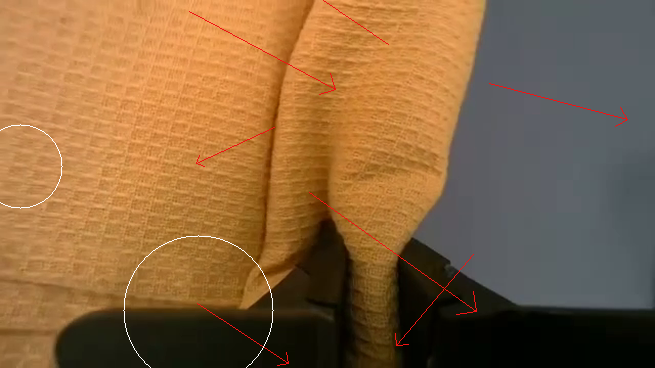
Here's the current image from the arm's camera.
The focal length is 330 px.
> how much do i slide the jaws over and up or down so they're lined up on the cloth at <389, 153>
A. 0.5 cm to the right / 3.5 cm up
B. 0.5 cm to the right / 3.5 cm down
A. 0.5 cm to the right / 3.5 cm up
